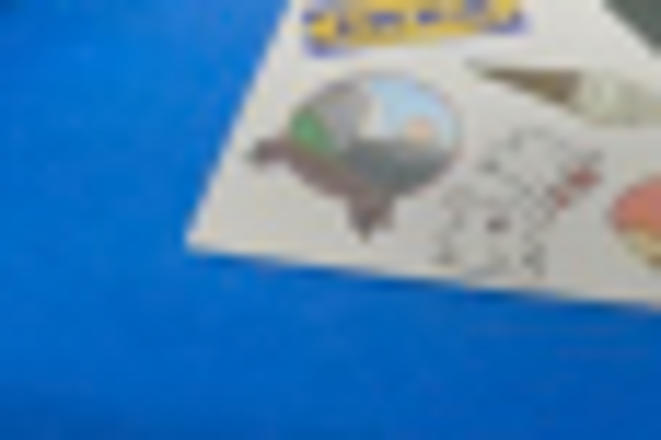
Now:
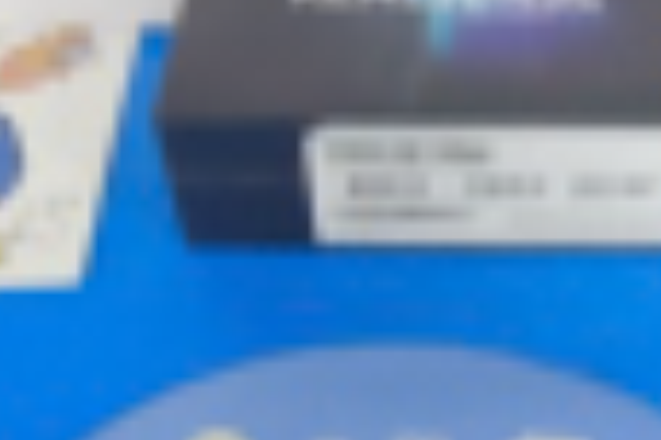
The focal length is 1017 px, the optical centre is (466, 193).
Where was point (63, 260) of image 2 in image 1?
out of view
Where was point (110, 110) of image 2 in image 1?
out of view
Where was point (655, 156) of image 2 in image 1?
out of view
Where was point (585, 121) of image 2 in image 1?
out of view
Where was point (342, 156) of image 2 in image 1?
out of view
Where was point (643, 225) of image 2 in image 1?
out of view
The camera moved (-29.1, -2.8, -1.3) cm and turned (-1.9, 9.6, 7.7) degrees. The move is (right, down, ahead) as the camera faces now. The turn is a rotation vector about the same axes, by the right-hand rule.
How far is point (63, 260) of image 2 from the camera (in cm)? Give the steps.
Same point in image 1: out of view, so can't triangulate
Depth: about 26.8 cm
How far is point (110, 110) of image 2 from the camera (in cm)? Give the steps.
Same point in image 1: out of view, so can't triangulate
Depth: about 30.6 cm
